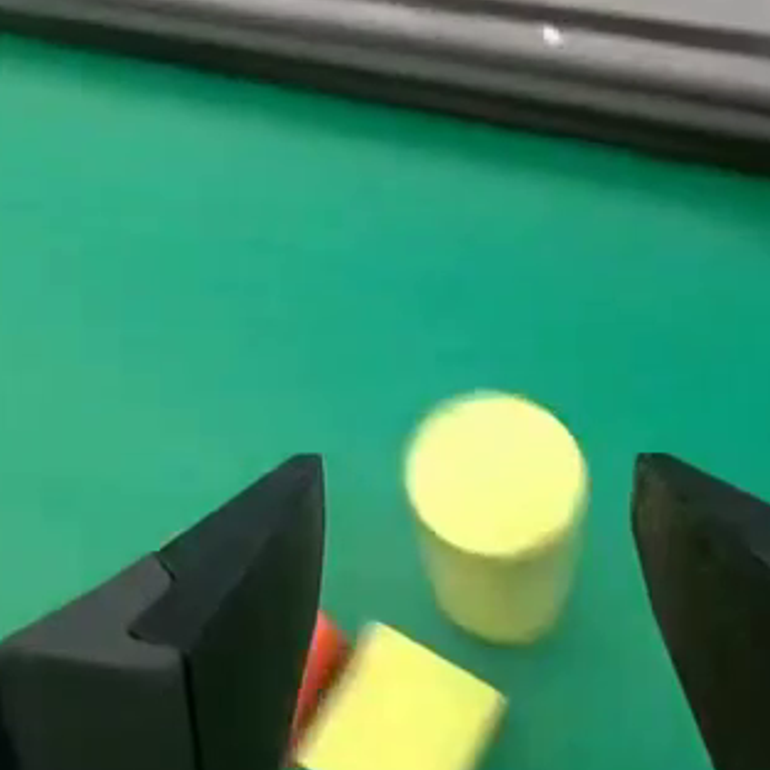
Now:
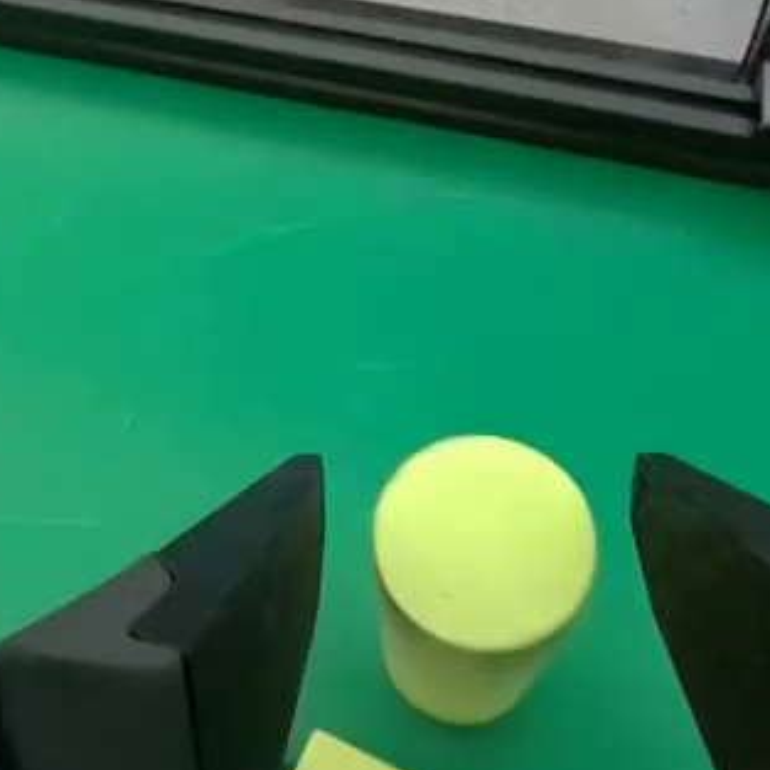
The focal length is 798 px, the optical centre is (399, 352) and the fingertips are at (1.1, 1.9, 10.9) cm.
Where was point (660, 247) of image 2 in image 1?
[707, 246]
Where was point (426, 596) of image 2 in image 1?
[454, 528]
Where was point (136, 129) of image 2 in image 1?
[253, 137]
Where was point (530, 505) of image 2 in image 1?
[537, 455]
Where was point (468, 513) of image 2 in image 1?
[486, 457]
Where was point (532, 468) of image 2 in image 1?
[539, 425]
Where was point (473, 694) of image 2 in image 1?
[508, 615]
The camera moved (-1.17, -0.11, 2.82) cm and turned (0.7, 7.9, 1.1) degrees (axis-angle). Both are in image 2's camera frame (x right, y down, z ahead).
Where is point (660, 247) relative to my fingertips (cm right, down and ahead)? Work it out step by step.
Same point in image 1: (707, 246)
Lens distortion: small
Corrected for the turn = (707, 246) rotated by (-0.7, -7.9, -1.1) degrees = (584, 256)
Disparity in x = 584 - 660 = -76 px
Pixels from centre = 584 - 399 = 185 px
Depth = (focal length * move right - pixels from centre * move ahead) / disparity = (798 * (-1.17) - 185 * 2.82) / (-76) = (-933.66 - 521.7) / (-76) = -1455.36 / (-76) = 19.1 cm
Right of the camera = (x - centre x) * depth / focal length = (660 - 399) * 19.1 / 798 = 6.2 cm
Down from the camera = (y - centre y) * depth / focal length = (247 - 352) * 19.1 / 798 = -2.5 cm
From the fingertips = (right, down, depth) - fingertips = (6.2, -2.5, 19.1) - (1.1, 1.9, 10.9) = (5.1, -4.4, 8.2) cm
Between the fingers? no
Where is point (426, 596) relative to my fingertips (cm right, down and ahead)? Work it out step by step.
Same point in image 1: (454, 528)
Lens distortion: small
Corrected for the turn = (454, 528) rotated by (-0.7, -7.9, -1.1) degrees = (347, 538)
Disparity in x = 347 - 426 = -79 px
Pixels from centre = 347 - 399 = -52 px
Depth = (focal length * move right - pixels from centre * move ahead) / disparity = (798 * (-1.17) - (-52) * 2.82) / (-79) = (-933.66 - (-146.64)) / (-79) = -787.02 / (-79) = 10.0 cm
Right of the camera = (x - centre x) * depth / focal length = (426 - 399) * 10.0 / 798 = 0.3 cm
Down from the camera = (y - centre y) * depth / focal length = (596 - 352) * 10.0 / 798 = 3.1 cm
From the fingertips = (right, down, depth) - fingertips = (0.3, 3.1, 10.0) - (1.1, 1.9, 10.9) = (-0.8, 1.2, -0.9) cm
Between the fingers? yes
